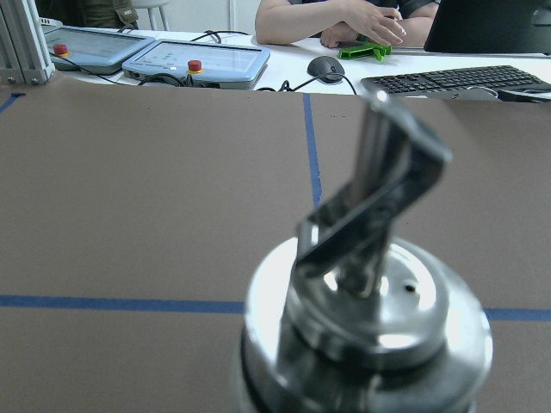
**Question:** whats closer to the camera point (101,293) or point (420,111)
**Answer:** Pretty sure it's point (101,293).

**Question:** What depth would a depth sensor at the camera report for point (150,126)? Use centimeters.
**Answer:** Looks like 50.1 centimetres.

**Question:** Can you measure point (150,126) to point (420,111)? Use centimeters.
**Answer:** Best guess: 37.8 centimetres.

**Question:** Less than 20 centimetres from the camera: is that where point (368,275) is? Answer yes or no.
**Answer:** yes

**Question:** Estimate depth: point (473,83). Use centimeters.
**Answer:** Its depth is about 90.1 centimetres.

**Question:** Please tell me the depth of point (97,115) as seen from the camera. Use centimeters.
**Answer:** Estimated at 51.4 centimetres.

